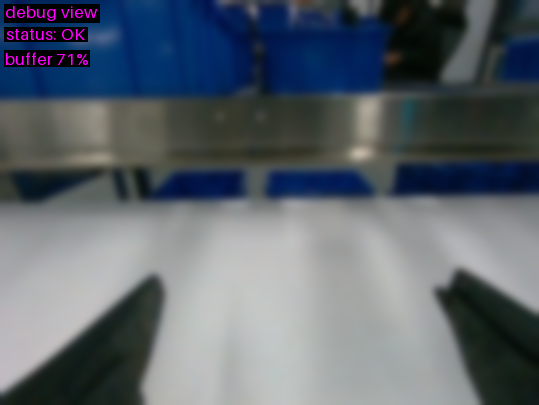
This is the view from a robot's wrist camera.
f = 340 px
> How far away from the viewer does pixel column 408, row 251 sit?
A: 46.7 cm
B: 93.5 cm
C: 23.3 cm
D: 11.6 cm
A
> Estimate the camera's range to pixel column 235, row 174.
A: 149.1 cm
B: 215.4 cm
A
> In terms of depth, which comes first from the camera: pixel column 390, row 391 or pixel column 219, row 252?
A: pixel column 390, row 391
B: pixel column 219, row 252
A
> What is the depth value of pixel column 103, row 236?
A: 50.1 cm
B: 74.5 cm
A
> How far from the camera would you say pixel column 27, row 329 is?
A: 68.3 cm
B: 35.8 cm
B
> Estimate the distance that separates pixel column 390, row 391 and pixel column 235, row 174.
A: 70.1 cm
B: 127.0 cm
B
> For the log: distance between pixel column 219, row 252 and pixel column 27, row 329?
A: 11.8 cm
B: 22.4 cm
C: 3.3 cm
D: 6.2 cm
B
